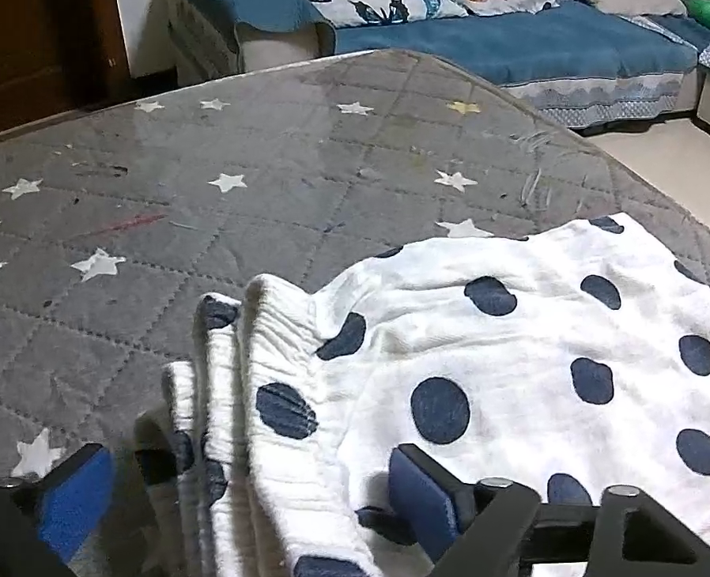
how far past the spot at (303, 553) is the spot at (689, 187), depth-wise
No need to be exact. 64 inches
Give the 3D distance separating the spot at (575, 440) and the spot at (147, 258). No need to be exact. 9 inches
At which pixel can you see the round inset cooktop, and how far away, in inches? There isn't a round inset cooktop in this view.
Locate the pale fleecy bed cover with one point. I can't answer that: there isn't a pale fleecy bed cover in the photo.
